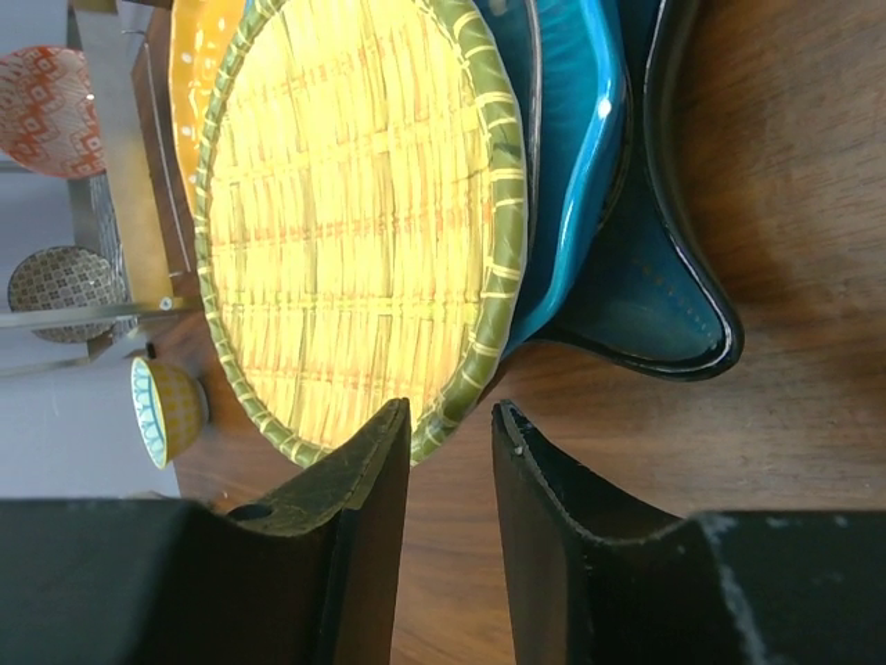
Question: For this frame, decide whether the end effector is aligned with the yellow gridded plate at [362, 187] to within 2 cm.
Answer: No.

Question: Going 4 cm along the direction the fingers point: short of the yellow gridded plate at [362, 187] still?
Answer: Yes.

